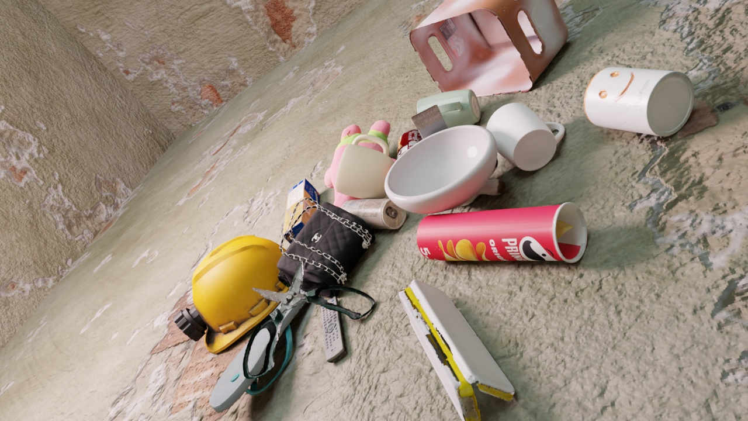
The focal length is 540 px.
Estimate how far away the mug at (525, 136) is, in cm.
81.4
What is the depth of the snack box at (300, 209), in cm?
116.7
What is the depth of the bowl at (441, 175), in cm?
80.3
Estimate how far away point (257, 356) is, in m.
0.84
